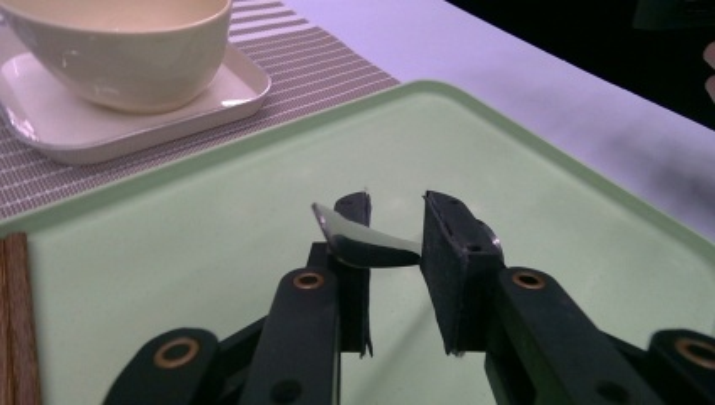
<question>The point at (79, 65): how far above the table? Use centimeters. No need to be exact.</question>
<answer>5 centimetres</answer>
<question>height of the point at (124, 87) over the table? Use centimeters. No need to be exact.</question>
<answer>3 centimetres</answer>
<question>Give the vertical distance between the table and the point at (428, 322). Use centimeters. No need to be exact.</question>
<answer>0 centimetres</answer>
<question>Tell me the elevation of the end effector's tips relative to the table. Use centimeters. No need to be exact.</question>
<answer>8 centimetres</answer>
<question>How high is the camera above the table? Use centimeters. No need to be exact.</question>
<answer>16 centimetres</answer>
